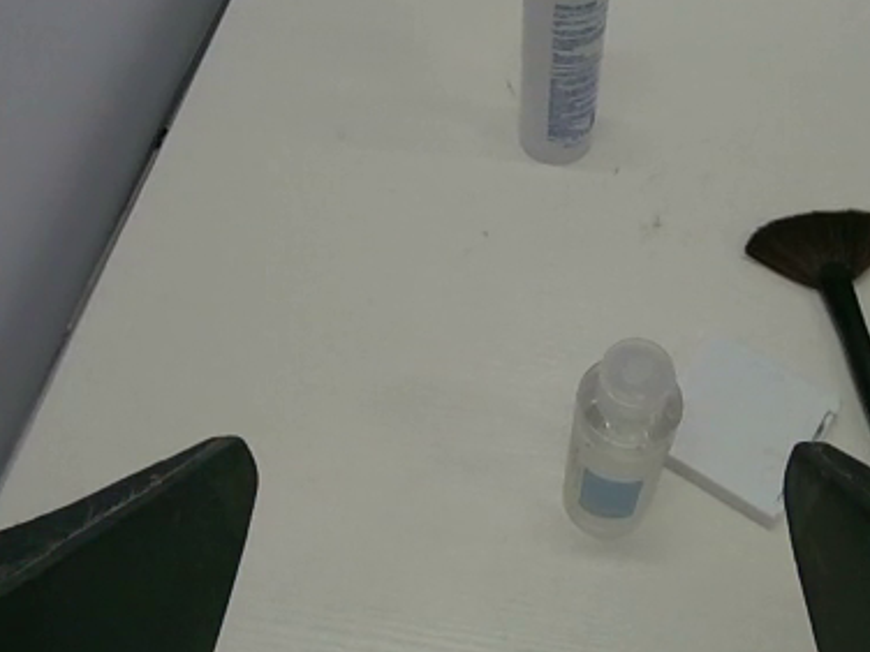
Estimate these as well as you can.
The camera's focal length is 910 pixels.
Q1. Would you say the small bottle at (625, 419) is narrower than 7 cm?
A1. Yes.

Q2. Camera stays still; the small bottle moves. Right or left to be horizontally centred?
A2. left

